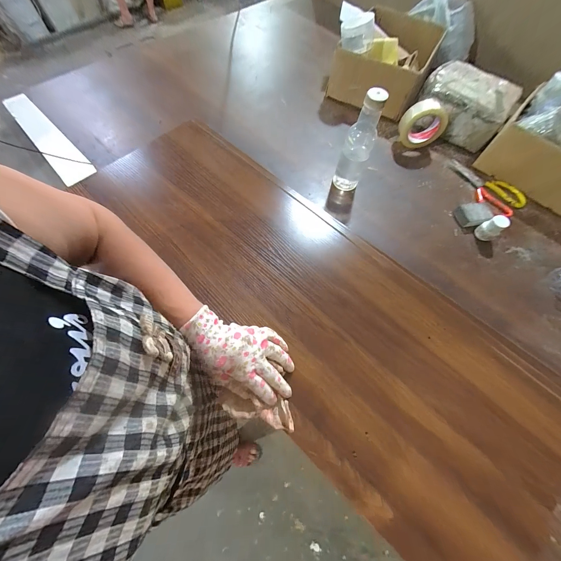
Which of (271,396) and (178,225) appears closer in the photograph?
(271,396)

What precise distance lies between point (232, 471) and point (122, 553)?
101.5 centimetres

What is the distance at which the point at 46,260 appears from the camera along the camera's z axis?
7.58 inches

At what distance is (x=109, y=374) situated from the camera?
0.178 m

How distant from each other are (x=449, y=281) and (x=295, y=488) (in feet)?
3.393

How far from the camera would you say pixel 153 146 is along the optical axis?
55.3cm

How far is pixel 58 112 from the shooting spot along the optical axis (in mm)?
662

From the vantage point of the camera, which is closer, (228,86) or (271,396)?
(271,396)

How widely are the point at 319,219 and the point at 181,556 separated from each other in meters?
1.275

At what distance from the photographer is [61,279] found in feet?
0.650

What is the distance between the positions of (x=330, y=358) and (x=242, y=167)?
449 millimetres

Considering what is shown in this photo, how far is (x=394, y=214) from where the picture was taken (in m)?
0.570

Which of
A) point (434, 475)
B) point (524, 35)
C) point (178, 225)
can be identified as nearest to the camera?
point (434, 475)

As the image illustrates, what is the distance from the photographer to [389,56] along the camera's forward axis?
62.4cm

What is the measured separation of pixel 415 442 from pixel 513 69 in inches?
45.56

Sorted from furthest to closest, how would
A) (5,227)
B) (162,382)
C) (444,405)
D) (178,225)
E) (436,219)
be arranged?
(436,219)
(178,225)
(444,405)
(162,382)
(5,227)

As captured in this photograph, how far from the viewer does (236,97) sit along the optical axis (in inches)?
33.36

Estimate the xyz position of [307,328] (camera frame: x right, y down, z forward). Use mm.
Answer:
(47, 83, 408)

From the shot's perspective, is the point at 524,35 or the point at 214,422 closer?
the point at 214,422

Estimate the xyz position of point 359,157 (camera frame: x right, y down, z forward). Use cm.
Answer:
(17.4, -26.9, 52.0)

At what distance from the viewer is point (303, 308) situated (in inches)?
16.49

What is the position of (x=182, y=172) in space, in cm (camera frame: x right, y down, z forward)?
(-21.7, -23.9, 52.6)

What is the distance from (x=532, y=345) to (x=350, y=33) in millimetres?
797
